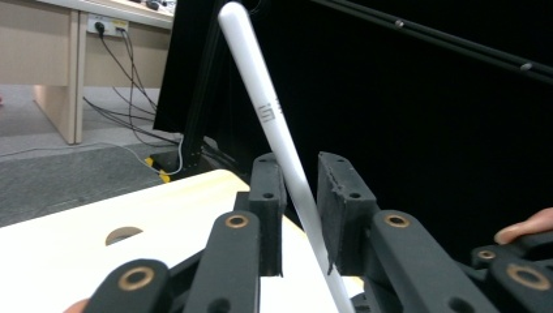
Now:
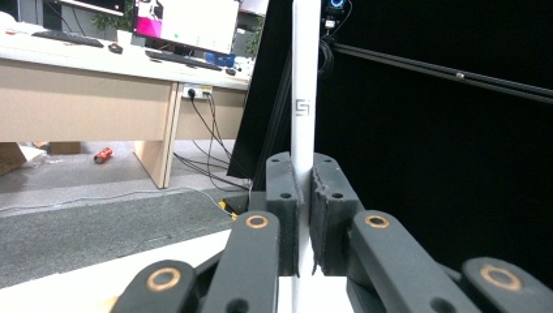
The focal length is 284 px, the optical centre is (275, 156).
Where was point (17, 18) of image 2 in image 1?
out of view
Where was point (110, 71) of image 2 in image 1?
out of view
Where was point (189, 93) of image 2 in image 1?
[97, 27]
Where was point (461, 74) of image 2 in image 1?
[400, 23]
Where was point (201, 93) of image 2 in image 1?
[113, 28]
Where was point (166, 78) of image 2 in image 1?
[62, 5]
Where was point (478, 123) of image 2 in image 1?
[412, 77]
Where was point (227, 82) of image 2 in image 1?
[148, 18]
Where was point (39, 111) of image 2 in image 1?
out of view
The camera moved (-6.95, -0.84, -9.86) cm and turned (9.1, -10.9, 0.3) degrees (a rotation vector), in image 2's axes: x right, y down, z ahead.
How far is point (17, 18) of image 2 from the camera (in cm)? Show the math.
Same point in image 1: out of view, so can't triangulate
Depth by eye ~ 143.6 cm
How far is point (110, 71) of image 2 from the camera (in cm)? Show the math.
Same point in image 1: out of view, so can't triangulate
Depth by eye ~ 127.6 cm
